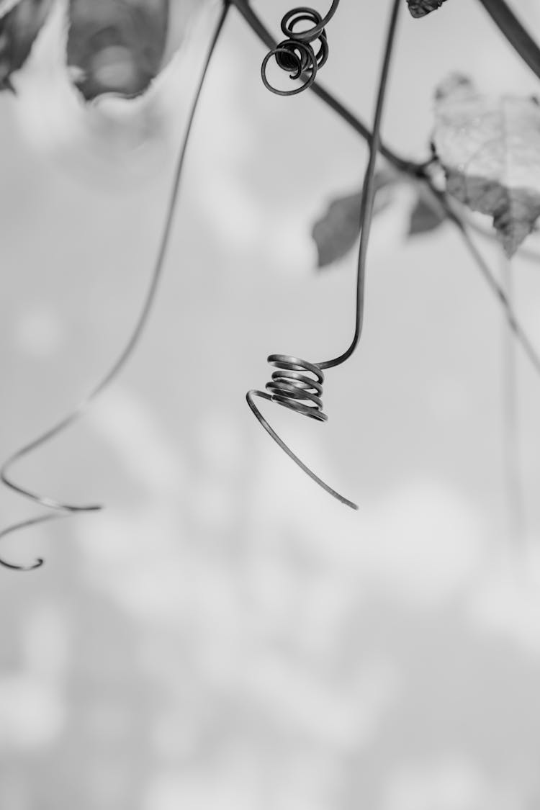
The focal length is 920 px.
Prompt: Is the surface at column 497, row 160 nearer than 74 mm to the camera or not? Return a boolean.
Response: False

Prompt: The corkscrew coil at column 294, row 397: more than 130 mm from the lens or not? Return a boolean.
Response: True

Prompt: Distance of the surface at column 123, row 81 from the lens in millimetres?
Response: 186 mm.

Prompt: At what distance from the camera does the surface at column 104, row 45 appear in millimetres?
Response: 186 mm.

